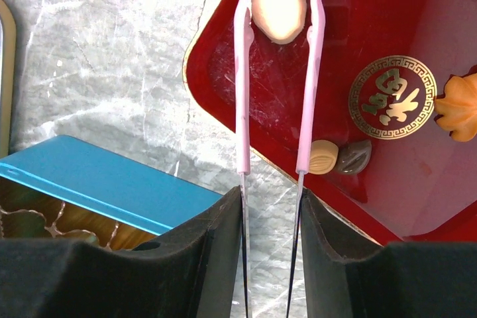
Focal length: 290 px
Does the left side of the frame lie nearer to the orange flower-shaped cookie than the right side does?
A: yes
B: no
B
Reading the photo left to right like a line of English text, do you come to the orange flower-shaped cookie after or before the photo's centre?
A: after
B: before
A
